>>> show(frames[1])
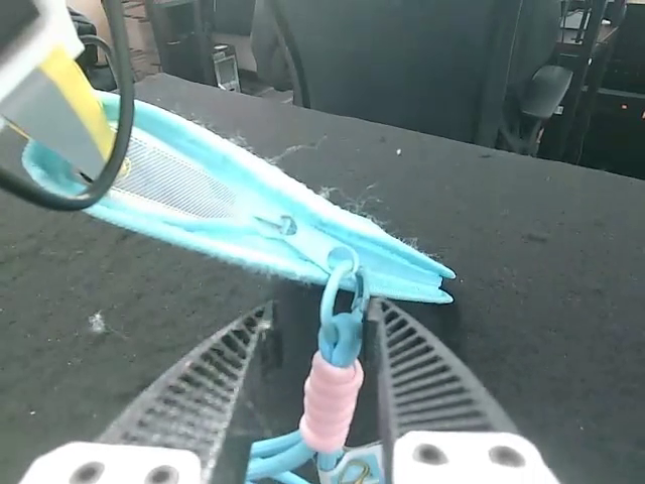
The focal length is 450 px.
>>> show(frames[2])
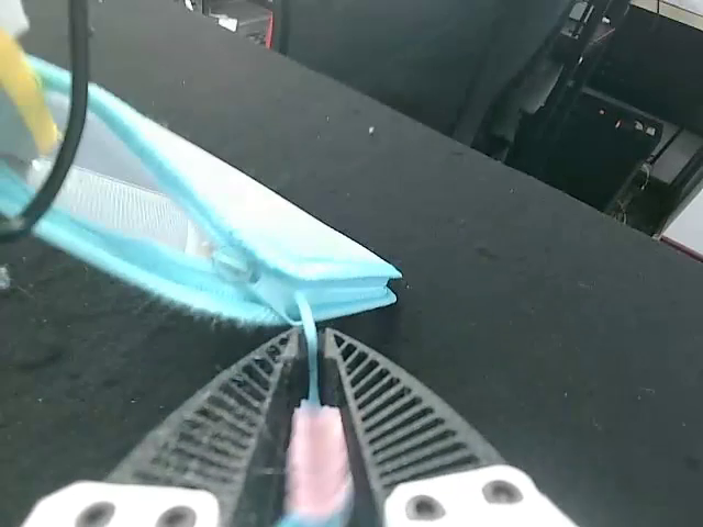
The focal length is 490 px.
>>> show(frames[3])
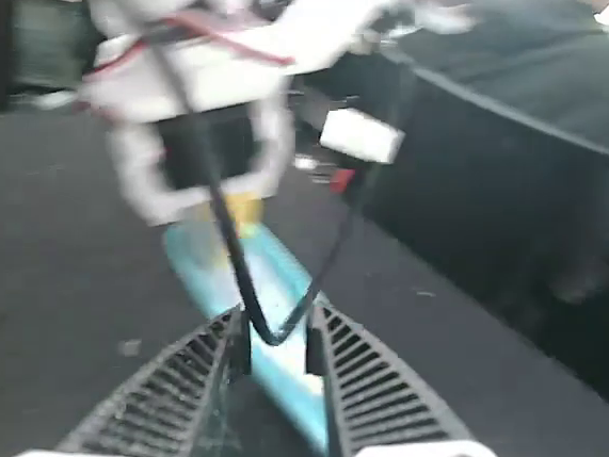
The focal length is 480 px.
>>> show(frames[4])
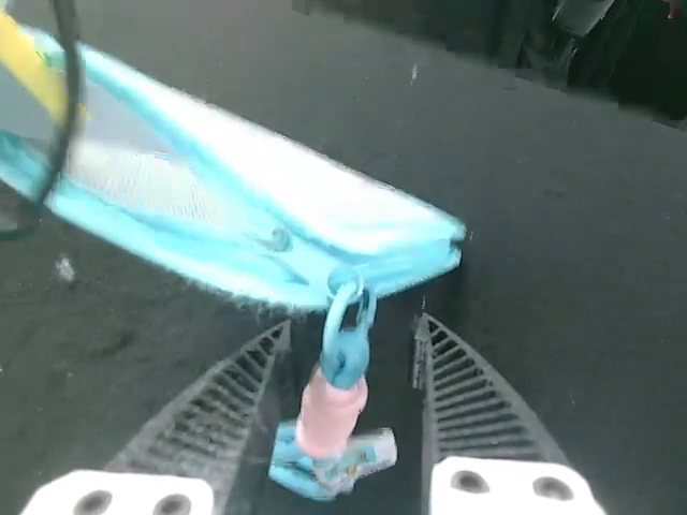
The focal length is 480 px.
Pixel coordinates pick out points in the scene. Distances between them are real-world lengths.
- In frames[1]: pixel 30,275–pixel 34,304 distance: 1.2 in
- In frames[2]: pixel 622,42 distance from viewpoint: 48.5 in
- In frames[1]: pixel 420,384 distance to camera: 3.8 in
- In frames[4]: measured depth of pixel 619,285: 10.3 in
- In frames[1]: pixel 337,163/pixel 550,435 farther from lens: pixel 337,163
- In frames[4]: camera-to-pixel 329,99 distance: 13.8 in
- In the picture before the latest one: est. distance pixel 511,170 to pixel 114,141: 21.2 in
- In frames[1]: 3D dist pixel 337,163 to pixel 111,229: 7.5 in
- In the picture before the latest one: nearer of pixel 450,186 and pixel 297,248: pixel 297,248
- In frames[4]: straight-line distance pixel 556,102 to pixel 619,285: 6.3 in
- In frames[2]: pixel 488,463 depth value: 3.4 in
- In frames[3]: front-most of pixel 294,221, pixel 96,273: pixel 96,273
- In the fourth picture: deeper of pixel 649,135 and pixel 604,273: pixel 649,135
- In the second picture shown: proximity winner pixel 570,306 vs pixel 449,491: pixel 449,491
